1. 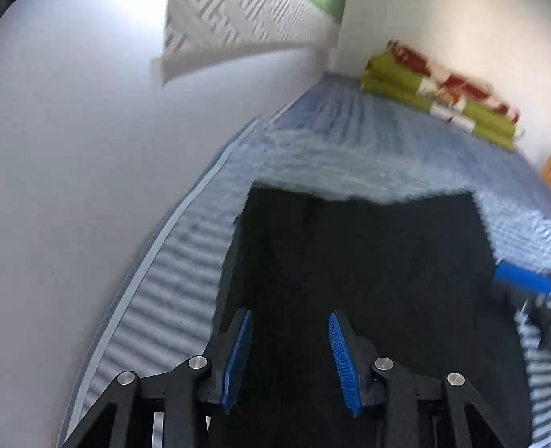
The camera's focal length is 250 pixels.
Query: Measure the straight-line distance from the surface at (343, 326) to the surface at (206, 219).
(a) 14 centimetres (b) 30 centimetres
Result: b
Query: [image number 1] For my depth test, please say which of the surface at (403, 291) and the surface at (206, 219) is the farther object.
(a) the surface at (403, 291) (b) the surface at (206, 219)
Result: b
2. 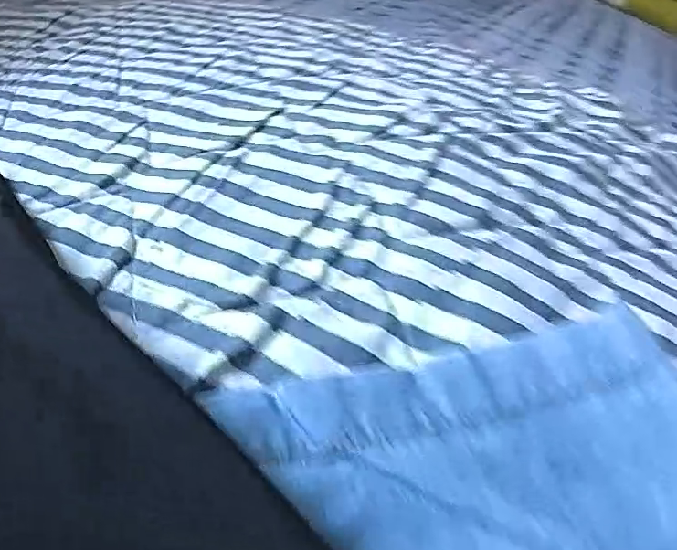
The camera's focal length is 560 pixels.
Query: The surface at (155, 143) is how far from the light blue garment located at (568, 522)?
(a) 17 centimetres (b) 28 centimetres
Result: b
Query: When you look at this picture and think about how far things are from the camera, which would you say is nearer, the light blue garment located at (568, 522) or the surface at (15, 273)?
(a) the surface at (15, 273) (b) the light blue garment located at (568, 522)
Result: b
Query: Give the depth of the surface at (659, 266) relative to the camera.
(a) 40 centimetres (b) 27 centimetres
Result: b
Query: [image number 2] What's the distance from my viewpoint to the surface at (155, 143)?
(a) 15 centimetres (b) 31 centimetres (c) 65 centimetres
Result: b
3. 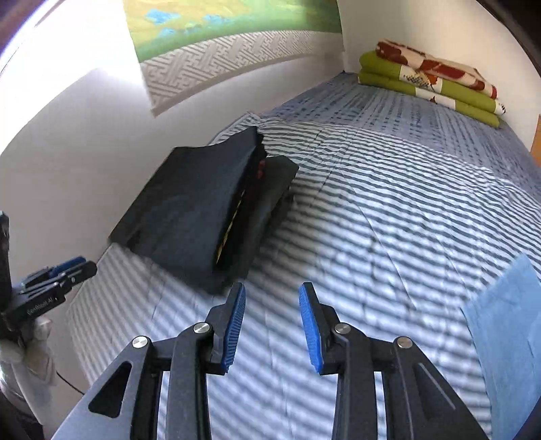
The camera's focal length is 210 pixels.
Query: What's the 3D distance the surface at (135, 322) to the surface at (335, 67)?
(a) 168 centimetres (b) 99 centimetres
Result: a
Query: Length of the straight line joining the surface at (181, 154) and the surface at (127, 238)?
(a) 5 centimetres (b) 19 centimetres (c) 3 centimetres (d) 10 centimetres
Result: b
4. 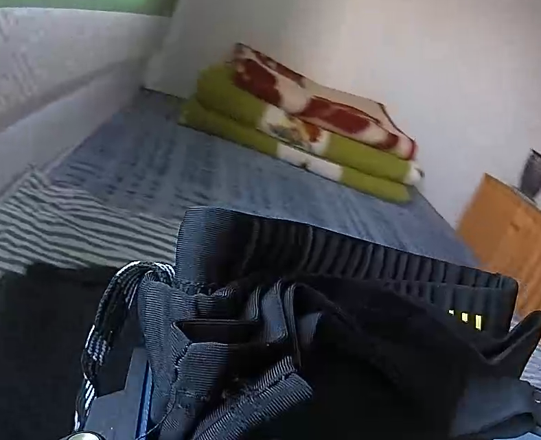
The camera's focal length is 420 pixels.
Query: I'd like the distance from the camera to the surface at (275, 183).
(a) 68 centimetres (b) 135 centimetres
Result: b
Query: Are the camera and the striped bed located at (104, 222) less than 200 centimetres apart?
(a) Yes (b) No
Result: a
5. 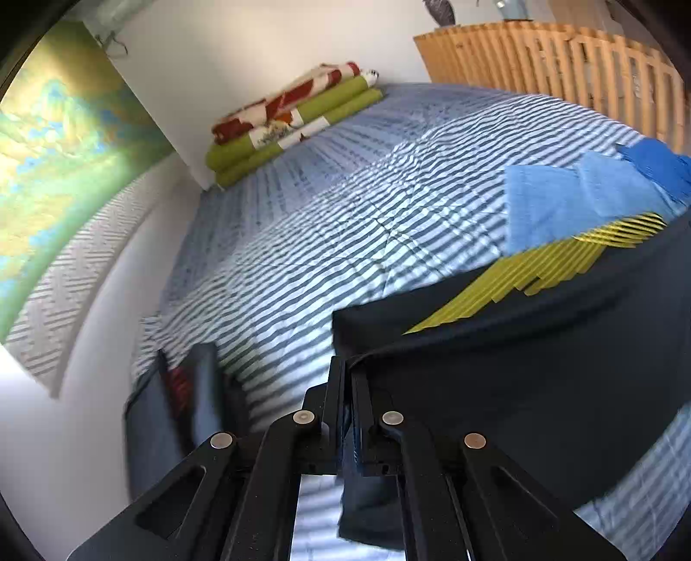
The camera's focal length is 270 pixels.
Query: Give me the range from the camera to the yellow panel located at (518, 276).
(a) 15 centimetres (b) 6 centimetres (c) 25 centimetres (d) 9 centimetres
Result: c
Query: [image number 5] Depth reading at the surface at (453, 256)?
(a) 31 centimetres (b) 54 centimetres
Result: a
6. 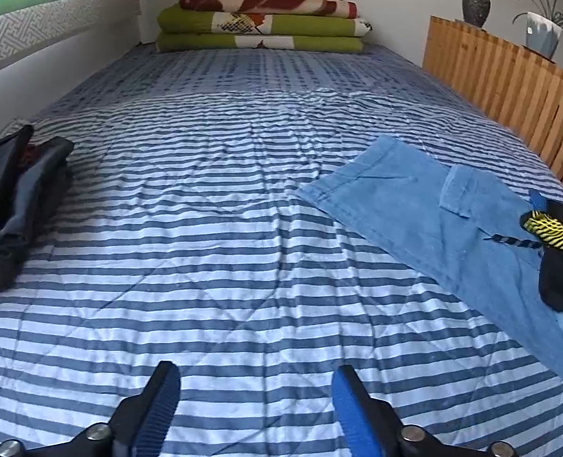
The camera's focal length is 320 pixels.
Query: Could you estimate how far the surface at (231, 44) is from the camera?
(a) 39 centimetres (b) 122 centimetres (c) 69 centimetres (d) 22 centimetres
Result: b
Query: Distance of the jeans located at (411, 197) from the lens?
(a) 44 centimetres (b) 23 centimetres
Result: a
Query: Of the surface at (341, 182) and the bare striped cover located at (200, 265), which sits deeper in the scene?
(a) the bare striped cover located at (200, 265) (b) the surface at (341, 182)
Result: b
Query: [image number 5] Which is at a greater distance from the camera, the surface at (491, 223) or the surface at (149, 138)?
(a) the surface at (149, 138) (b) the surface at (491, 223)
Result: a
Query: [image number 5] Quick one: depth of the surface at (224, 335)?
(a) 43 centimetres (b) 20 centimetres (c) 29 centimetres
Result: a
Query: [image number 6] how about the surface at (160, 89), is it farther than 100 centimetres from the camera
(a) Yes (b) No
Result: b
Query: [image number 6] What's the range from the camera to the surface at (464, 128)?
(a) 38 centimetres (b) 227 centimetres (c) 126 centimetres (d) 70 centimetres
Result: d
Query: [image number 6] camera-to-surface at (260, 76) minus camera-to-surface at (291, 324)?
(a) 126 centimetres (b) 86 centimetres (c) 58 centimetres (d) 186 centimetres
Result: c
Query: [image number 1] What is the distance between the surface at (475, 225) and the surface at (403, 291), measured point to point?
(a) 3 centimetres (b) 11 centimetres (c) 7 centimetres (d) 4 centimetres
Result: b
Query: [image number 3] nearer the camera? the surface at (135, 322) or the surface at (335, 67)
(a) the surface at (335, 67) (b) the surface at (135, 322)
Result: b
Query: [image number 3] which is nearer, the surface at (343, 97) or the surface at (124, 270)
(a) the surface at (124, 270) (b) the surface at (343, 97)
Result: a
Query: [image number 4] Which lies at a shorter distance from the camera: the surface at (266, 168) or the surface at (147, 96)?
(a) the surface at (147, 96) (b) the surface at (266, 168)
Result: b
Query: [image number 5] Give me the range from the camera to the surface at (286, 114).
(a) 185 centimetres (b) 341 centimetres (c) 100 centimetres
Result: c
